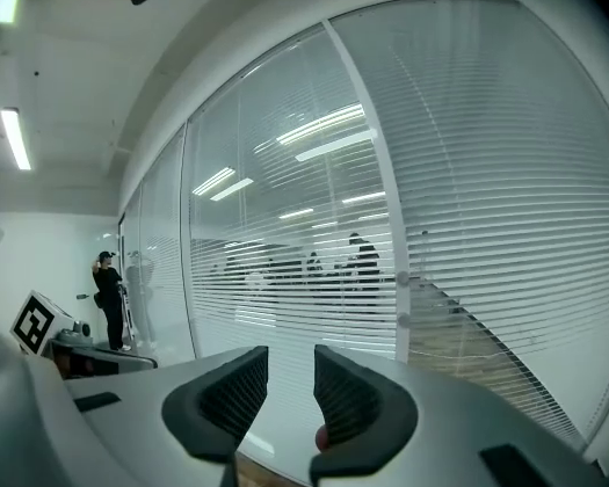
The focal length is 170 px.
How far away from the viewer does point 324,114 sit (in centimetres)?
57.6

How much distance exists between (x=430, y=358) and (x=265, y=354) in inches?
21.05

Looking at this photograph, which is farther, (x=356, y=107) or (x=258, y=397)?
(x=356, y=107)

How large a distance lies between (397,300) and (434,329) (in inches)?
5.24

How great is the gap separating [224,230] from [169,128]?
4.894 feet

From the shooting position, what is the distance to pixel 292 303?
59.3cm

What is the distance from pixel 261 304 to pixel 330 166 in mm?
568

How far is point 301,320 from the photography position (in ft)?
1.882

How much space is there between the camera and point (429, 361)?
37.4cm

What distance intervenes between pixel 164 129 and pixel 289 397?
2.470 m

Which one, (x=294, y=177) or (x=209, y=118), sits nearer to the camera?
(x=294, y=177)

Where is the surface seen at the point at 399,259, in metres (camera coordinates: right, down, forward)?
(0.257, 0.039, 0.443)

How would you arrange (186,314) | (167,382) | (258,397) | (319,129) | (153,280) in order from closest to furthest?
(167,382) < (258,397) < (319,129) < (186,314) < (153,280)

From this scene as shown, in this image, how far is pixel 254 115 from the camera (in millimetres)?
755

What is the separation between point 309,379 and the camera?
0.537 m

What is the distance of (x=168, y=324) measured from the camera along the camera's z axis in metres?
1.100

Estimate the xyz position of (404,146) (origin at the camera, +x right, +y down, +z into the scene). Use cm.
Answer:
(29.0, -28.5, 44.9)

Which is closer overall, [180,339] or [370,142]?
[370,142]

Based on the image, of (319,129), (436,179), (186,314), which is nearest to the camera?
(436,179)

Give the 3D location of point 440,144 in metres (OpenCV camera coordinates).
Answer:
(0.385, -0.288, 0.403)

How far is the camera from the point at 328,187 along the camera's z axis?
55.8 cm

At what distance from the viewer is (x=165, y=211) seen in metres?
1.167

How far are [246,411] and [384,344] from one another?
50.3cm
